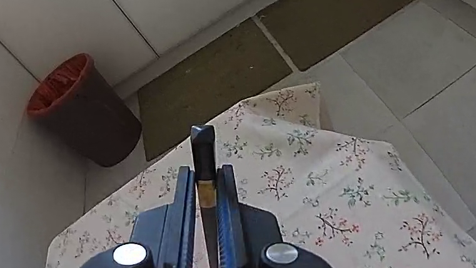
To centre the floral cloth seen at [346, 198] in the photo, should the floral cloth seen at [346, 198] be slid left or right, as seen from the camera?
left
Suppose another picture is butted against this photo's right edge. Is the floral cloth seen at [346, 198] nearer that shared border than the opposite edge?
yes
